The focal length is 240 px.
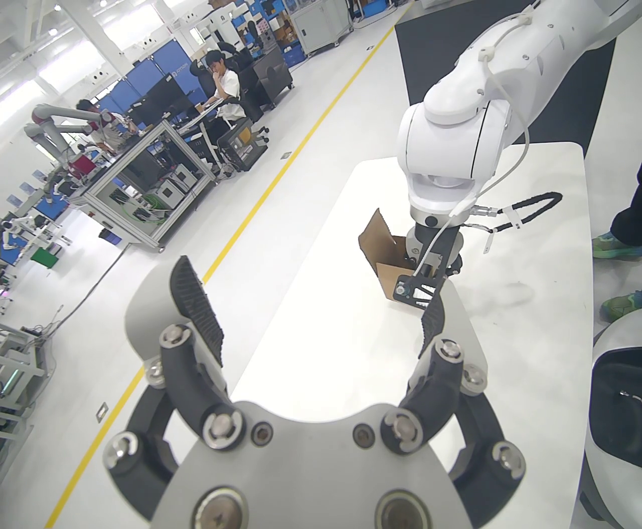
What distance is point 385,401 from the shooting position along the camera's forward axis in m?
0.41

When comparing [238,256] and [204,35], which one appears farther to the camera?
[204,35]

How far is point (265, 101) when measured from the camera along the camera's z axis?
3.94 meters

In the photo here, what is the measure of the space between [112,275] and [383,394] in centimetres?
383.5

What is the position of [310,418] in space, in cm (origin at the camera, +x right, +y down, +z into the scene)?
(-0.5, 28.8, 45.1)

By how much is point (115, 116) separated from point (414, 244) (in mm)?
3672

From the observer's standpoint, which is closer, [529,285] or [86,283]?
[529,285]

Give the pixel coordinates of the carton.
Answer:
(384, 250)

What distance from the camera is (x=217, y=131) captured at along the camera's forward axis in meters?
2.89

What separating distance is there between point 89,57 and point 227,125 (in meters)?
5.72

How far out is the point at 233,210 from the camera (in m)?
2.54

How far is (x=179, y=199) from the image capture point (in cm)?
280.4

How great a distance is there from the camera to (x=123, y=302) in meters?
2.47

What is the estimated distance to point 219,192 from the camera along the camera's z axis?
298.3 cm

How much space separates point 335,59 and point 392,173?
482.9 centimetres

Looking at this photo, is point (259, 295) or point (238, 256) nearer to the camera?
point (259, 295)

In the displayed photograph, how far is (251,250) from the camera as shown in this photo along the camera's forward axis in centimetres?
199.3

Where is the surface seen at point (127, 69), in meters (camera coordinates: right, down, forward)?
(-4.458, -4.742, 5.262)
